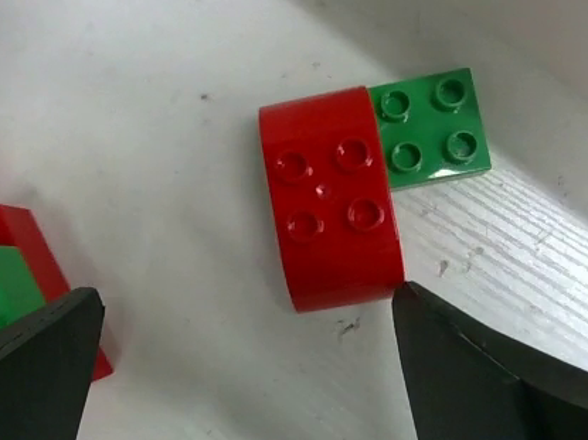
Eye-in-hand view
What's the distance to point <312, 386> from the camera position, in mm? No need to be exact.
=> The camera is 172 millimetres from point <312, 386>.
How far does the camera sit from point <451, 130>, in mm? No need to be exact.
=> Roughly 165 millimetres.
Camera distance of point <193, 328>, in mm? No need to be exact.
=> It's 178 millimetres away.
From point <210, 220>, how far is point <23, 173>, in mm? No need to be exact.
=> It's about 69 millimetres.
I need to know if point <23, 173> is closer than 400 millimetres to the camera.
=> Yep
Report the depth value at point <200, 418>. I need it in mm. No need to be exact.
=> I'd say 175 millimetres.
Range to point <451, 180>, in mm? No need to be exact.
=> 172 millimetres.
